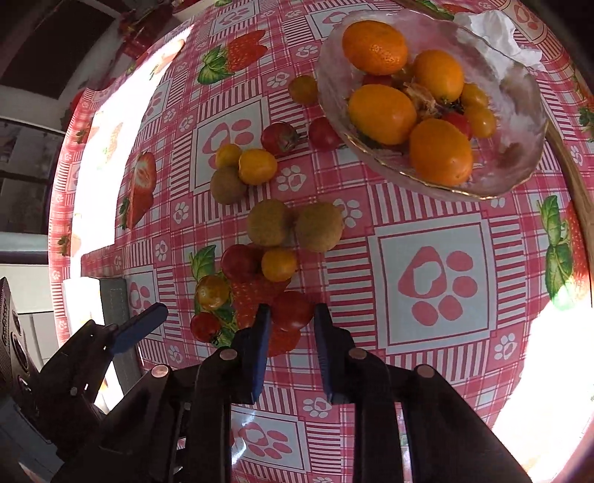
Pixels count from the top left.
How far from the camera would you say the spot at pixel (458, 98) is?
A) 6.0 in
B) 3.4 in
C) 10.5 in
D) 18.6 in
B
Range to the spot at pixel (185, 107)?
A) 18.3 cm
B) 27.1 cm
A
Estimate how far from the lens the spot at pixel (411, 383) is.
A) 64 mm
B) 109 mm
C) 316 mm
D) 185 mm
A
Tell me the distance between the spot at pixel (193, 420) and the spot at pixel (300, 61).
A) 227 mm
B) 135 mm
A
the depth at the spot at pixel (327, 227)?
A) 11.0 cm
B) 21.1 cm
A
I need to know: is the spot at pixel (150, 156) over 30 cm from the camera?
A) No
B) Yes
A
